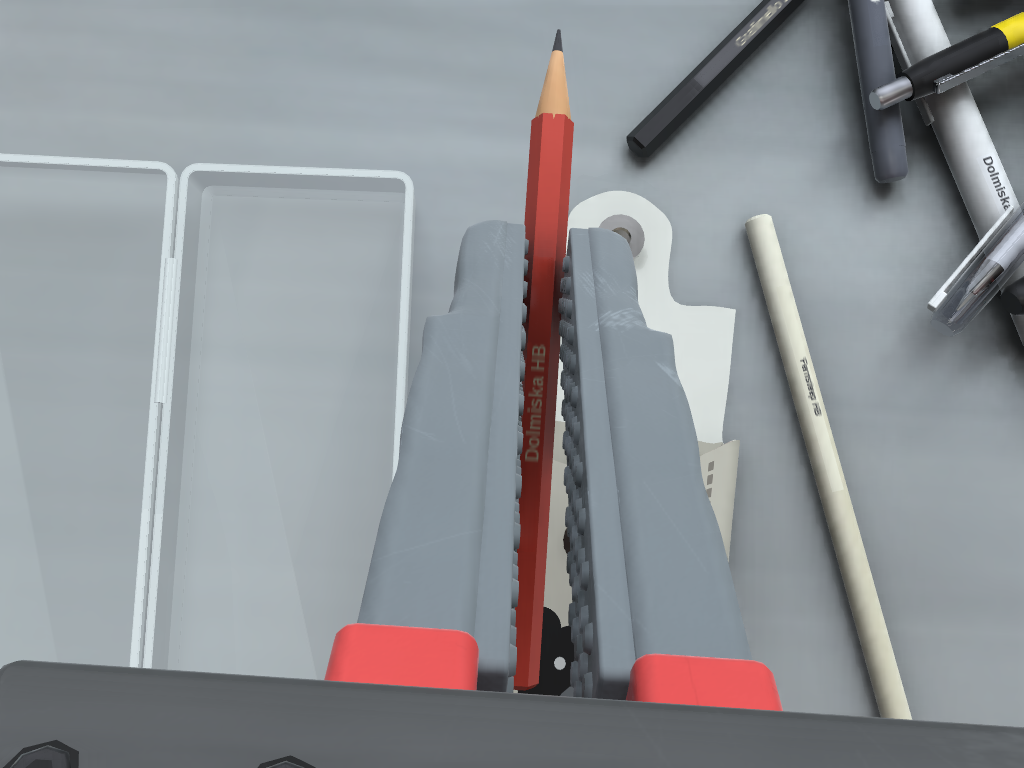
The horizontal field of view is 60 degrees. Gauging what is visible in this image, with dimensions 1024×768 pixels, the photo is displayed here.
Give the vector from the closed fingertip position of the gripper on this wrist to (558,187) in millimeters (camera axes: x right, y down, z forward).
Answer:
(3, -15, 0)

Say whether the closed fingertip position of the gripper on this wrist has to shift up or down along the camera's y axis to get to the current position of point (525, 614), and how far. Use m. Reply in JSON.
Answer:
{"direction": "down", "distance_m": 0.063}

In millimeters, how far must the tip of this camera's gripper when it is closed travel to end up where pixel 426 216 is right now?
83

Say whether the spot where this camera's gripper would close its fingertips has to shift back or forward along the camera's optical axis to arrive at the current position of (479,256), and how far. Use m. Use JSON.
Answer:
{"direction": "back", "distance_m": 0.019}

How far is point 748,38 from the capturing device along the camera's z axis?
0.791 ft

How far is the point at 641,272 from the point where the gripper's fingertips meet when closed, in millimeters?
78

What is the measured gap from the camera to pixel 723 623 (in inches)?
3.28

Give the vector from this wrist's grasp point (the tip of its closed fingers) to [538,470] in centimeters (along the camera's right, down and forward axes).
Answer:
(-0.1, 3.8, -0.6)

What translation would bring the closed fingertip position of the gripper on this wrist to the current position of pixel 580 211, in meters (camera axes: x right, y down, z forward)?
(0.013, -0.025, 0.074)

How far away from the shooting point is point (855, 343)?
0.786 feet

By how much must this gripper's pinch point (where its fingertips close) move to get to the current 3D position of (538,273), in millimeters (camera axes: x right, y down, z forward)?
(-1, 2, -2)

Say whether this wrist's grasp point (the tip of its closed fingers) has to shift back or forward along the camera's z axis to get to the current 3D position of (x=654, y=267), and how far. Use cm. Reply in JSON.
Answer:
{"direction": "forward", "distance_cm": 7.3}

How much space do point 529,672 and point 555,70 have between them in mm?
112

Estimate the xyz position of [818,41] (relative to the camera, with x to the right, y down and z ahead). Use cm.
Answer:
(8.6, -9.6, 24.9)

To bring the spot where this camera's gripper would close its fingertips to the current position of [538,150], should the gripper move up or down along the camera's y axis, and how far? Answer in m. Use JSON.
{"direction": "up", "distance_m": 0.022}

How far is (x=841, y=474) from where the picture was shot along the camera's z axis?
22.9cm

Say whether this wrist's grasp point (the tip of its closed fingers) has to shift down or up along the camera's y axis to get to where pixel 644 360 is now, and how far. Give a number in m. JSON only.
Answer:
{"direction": "down", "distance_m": 0.019}

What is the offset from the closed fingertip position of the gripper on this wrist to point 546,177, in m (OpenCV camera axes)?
(0.001, -0.017, 0.000)
